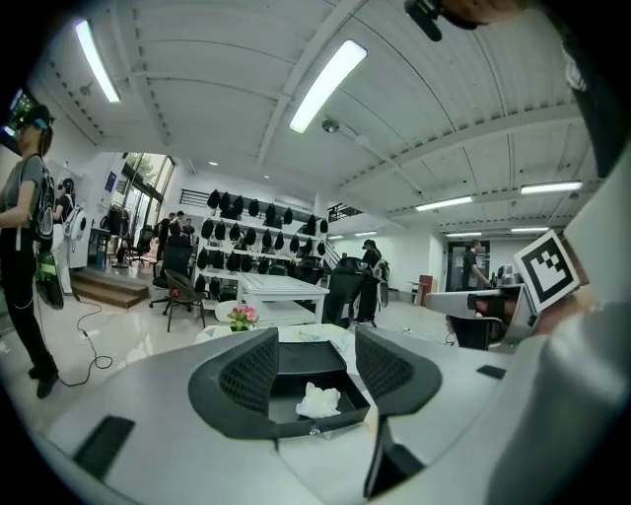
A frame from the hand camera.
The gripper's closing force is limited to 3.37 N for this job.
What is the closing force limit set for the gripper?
3.37 N
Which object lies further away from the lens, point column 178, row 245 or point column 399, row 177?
point column 399, row 177
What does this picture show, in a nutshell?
It shows a gripper's view of a black container holding a crumpled white item, in a large bright room with people, racks and furniture behind.
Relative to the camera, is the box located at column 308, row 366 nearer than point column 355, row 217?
yes
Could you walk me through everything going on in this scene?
A wide fisheye view shows a bright indoor room with a white ceiling and long strip lights, where several people are standing around and one at the left wears a backpack. Racks holding many dark items stand at the back, near a white table and some dark chairs. In the foreground, two black gripper fingers frame a black open container with a crumpled white item inside.
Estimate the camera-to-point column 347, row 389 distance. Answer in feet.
1.0 feet
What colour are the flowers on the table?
The flowers are pink.
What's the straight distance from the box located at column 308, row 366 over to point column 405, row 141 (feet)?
8.8 feet
